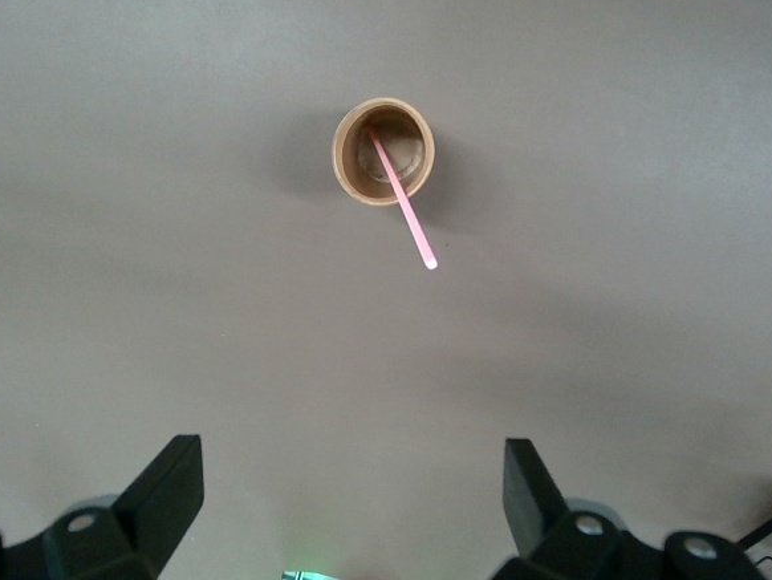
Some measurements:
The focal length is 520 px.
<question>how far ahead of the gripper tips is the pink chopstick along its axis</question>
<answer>Around 9.1 inches.</answer>
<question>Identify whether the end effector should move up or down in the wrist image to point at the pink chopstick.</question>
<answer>Up.</answer>
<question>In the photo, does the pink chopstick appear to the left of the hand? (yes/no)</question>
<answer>No.</answer>
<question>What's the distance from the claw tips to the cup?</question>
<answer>Around 15.3 inches.</answer>
